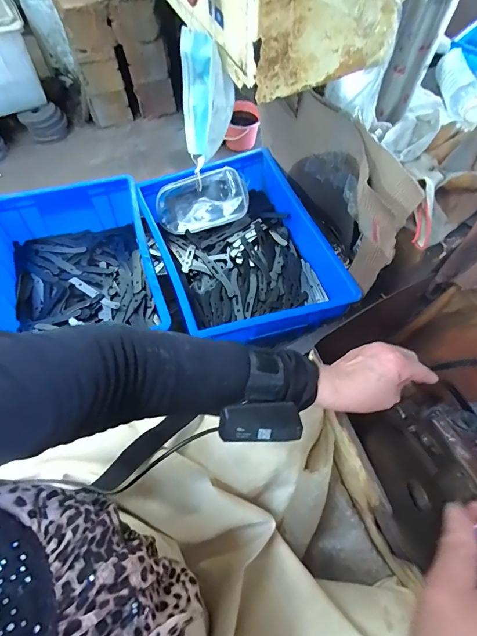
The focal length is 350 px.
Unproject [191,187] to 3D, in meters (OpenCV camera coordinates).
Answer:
(-0.101, -0.281, 0.760)

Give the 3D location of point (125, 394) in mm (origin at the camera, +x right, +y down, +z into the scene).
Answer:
(-87, 59, 272)

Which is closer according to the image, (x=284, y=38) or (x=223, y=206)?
(x=284, y=38)

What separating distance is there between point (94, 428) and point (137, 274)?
0.478 meters

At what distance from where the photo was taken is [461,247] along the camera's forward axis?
49.4 centimetres

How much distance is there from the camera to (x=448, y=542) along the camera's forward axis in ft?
0.788

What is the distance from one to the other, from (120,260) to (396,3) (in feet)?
2.011

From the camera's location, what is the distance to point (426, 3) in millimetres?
457

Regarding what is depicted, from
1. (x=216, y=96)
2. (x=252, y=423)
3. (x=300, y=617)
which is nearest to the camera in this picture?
(x=252, y=423)

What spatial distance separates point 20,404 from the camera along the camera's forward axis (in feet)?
0.686

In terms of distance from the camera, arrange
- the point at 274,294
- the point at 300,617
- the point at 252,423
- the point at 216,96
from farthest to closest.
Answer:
1. the point at 274,294
2. the point at 216,96
3. the point at 300,617
4. the point at 252,423

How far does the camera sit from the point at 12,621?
6.81 inches

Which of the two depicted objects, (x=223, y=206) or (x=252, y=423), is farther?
(x=223, y=206)

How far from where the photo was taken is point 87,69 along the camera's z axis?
5.534 ft

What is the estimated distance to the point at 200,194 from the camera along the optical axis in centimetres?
75.6

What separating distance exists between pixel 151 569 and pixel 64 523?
63 millimetres

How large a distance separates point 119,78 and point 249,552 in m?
2.112

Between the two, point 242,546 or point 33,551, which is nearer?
point 33,551

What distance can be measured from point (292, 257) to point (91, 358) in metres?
0.540

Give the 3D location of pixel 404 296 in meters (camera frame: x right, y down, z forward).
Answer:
(0.273, -0.036, 0.581)

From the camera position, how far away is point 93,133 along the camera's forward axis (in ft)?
6.291

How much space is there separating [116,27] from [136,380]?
1967mm

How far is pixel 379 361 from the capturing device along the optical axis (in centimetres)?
36.8
